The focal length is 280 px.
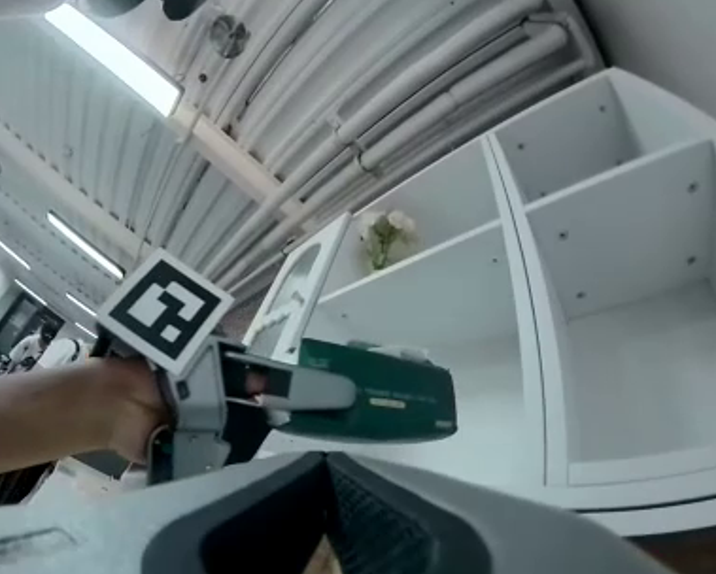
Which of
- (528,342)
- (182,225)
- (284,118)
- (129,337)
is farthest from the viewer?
(182,225)

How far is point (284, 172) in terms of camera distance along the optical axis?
191.1 cm

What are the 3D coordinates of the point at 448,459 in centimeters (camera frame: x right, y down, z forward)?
(16.1, 29.3, 43.5)

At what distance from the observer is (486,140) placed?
54.6 centimetres

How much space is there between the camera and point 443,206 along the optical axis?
0.702 m

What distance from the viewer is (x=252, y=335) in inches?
29.35

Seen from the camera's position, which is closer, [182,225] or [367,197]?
[367,197]

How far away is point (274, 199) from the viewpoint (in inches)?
62.85

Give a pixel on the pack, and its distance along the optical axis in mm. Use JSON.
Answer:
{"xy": [373, 393], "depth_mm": 227}

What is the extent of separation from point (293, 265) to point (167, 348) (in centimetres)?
76.7

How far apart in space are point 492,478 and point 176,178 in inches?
109.01

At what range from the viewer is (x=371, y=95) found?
4.678 feet

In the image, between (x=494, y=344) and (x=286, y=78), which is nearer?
(x=494, y=344)

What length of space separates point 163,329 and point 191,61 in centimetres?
208.5

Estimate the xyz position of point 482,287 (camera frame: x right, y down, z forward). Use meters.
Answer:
(0.204, 0.000, 0.454)

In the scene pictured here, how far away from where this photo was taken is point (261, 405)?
173mm

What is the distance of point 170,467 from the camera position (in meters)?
0.140

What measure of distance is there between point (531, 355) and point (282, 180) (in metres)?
2.044
